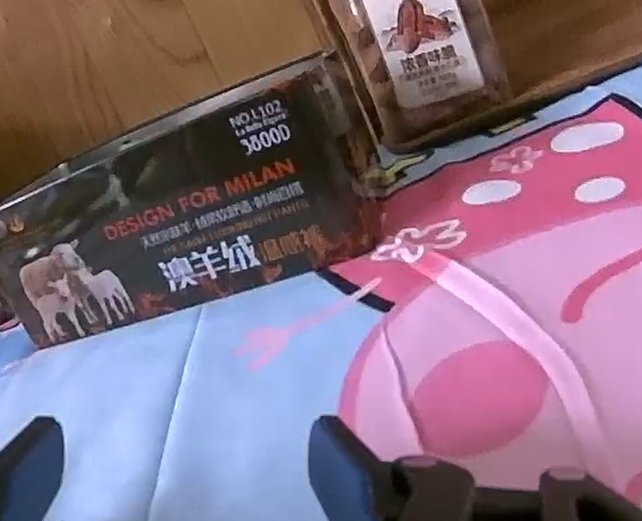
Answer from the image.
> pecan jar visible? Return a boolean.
True
